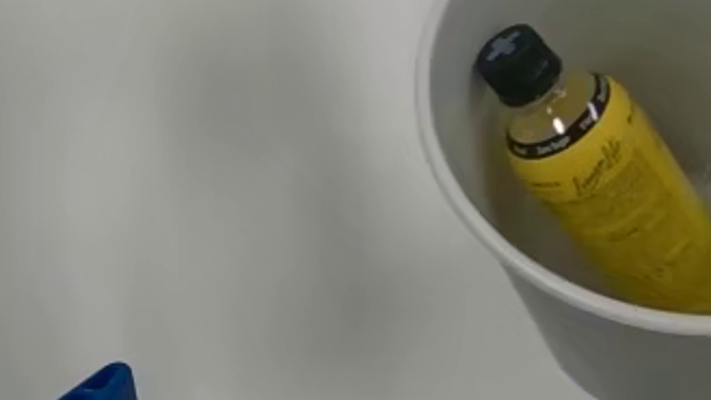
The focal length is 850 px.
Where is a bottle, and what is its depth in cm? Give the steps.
Location: (619, 193)
Endpoints: (560, 223), (663, 141)
Apparent size = sqrt((663 - 560)^2 + (223 - 141)^2) = 132 px
Real size ≈ 6.1 cm
Distance from the camera = focal length * real size / apparent size = 850 * 6.1 / 132 = 39.3 cm
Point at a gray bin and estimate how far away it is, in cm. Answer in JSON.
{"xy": [662, 355], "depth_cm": 29.7}
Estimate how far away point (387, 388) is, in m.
0.502
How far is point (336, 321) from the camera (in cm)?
53.0
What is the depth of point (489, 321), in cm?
51.3
